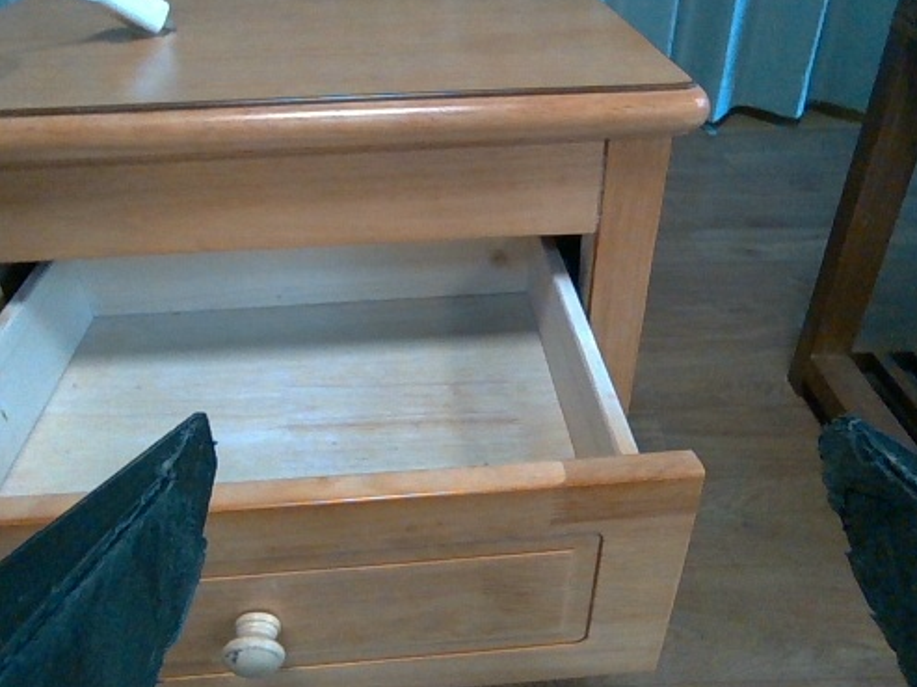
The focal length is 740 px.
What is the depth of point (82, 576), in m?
0.07
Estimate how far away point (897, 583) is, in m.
0.08
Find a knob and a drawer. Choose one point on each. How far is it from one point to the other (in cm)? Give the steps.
Knob: pixel (252, 656), depth ≈ 29.6 cm
Drawer: pixel (441, 507), depth ≈ 28.6 cm
Difference across the image ≈ 10.0 cm
Depth difference = 29.6 − 28.6 = 1.0 cm
Straight-line distance = √(difference across the image² + depth difference²) = √(10.0² + 1.0²) = 10.0 cm
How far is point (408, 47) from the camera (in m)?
0.47
